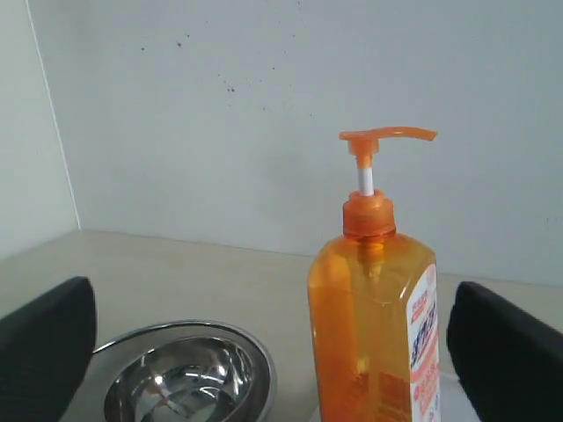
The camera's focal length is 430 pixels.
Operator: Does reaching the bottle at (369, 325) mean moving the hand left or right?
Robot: The bottle at (369, 325)? right.
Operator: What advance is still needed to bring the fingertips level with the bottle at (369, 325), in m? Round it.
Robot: Looks like 0.13m.
